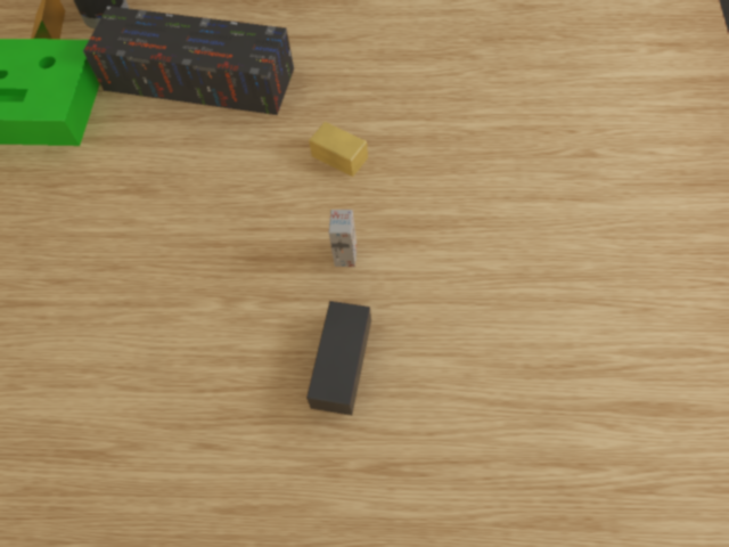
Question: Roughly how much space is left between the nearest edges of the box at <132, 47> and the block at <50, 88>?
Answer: Approximately 0.6 centimeters

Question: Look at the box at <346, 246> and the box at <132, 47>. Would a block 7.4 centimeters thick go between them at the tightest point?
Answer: Yes

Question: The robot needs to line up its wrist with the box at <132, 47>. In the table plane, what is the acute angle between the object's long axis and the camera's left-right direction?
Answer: Approximately 13 deg

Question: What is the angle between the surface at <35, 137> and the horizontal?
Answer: Approximately 90 deg

